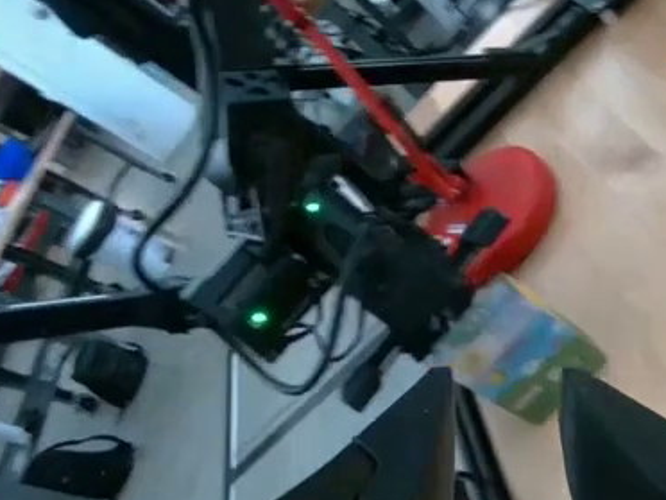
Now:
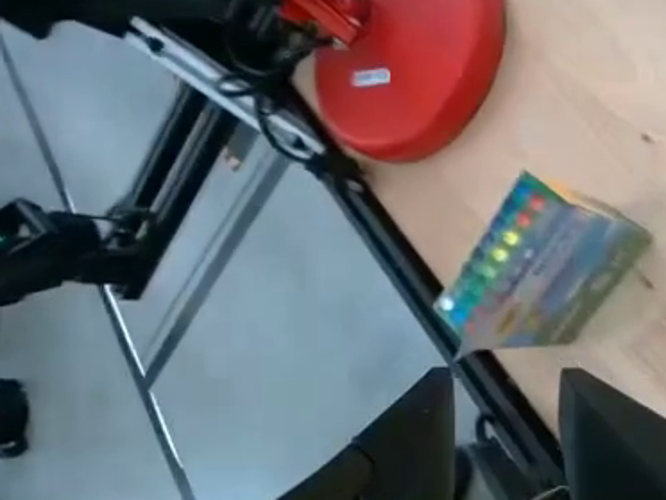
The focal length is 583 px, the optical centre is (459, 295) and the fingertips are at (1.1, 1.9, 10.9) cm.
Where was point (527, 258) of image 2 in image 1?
[485, 320]
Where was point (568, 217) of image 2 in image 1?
[516, 301]
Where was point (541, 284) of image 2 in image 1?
[498, 345]
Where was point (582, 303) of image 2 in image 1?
[541, 388]
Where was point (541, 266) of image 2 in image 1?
[494, 328]
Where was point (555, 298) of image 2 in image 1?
[513, 366]
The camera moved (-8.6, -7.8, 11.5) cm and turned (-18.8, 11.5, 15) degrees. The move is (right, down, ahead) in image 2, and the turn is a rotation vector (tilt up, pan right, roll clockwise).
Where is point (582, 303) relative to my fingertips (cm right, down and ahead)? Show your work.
Same point in image 1: (541, 388)
Lens distortion: small
With the camera's turn undone = (541, 388) rotated by (18.8, -11.5, -15) degrees = (420, 188)
Parallax in x = 420 - 582 = -162 px
Pixels from centre = 420 - 459 = -39 px
Depth = (focal length · move right - pixels from centre · move ahead) / parallax = (583 · (-8.6) - (-39) · 11.5) / (-162) = (-5013.8 - (-448.5)) / (-162) = -4565.3 / (-162) = 28.2 cm
Right of the camera = (x - centre x) · depth / focal length = (582 - 459) · 28.2 / 583 = 5.9 cm
Down from the camera = (y - centre y) · depth / focal length = (303 - 295) · 28.2 / 583 = 0.4 cm
Offset = (right, down, depth) - fingertips = (5.9, 0.4, 28.2) - (1.1, 1.9, 10.9) = (4.8, -1.5, 17.3) cm
Would the fingertips close on that exact spot? no
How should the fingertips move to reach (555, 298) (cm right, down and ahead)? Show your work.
Same point in image 1: (513, 366)
Lens distortion: small
With the camera's turn undone = (513, 366) rotated by (18.8, -11.5, -15) degrees = (387, 173)
Parallax in x = 387 - 555 = -168 px
Pixels from centre = 387 - 459 = -72 px
Depth = (focal length · move right - pixels from centre · move ahead) / parallax = (583 · (-8.6) - (-72) · 11.5) / (-168) = (-5013.8 - (-828)) / (-168) = -4185.8 / (-168) = 24.9 cm
Right of the camera = (x - centre x) · depth / focal length = (555 - 459) · 24.9 / 583 = 4.1 cm
Down from the camera = (y - centre y) · depth / focal length = (298 - 295) · 24.9 / 583 = 0.1 cm
Offset = (right, down, depth) - fingertips = (4.1, 0.1, 24.9) - (1.1, 1.9, 10.9) = (3.0, -1.8, 14.0) cm
Would the fingertips close on that exact spot? no
